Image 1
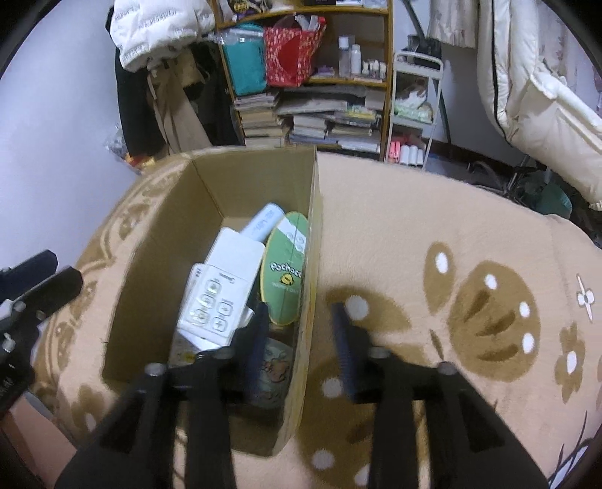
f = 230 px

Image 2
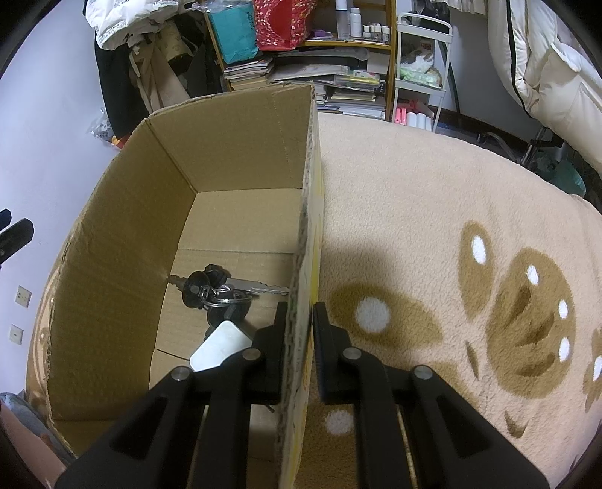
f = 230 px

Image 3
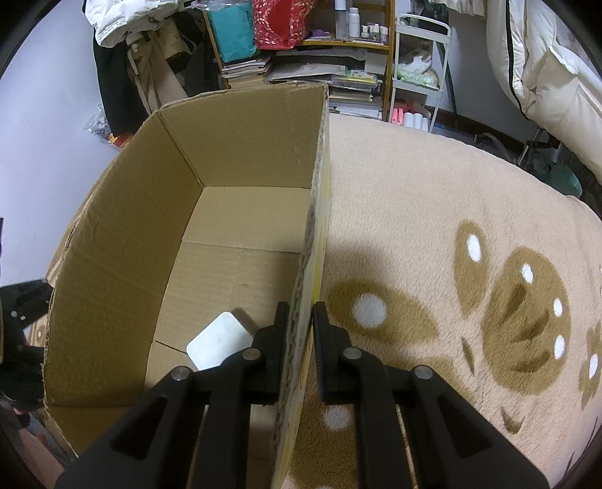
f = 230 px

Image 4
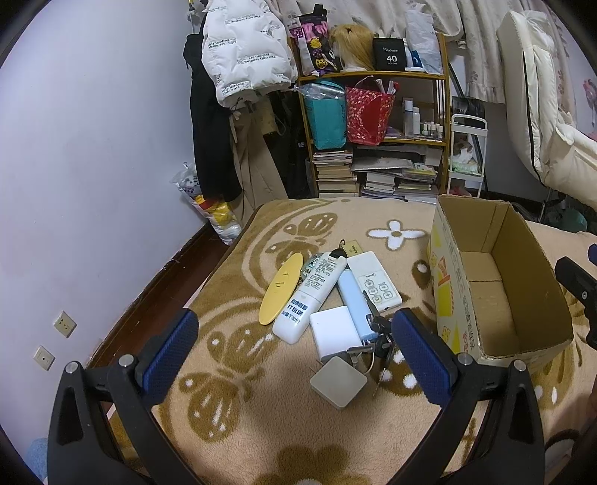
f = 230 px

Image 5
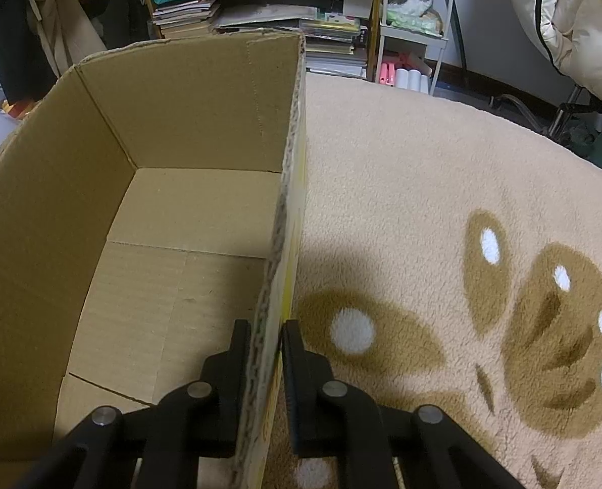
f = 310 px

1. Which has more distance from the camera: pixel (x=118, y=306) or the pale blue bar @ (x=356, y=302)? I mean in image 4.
Pixel (x=118, y=306).
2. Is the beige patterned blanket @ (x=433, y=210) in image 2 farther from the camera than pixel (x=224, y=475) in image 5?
Yes.
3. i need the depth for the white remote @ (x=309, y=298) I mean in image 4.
30.2 cm.
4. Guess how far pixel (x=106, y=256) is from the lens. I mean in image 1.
32.5 cm.
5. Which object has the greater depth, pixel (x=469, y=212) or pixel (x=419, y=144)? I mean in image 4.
Pixel (x=419, y=144).
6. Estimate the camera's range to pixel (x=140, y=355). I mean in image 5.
16.0 cm.
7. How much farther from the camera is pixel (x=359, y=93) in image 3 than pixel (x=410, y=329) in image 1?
57.3 cm.
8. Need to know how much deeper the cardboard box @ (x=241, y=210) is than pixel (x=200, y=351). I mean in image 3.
7.4 cm.
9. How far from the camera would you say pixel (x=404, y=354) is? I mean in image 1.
19.8 cm.
